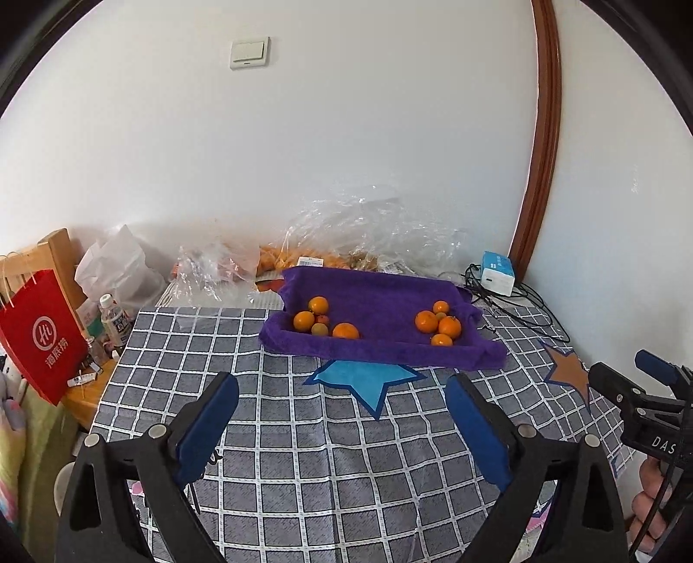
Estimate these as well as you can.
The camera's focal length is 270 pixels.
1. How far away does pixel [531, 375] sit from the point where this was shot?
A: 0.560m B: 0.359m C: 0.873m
B
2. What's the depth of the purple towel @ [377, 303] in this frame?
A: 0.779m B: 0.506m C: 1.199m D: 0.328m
B
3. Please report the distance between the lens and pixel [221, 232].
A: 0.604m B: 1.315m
A
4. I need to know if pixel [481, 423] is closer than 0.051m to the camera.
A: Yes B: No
B
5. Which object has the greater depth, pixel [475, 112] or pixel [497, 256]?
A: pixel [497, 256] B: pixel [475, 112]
A
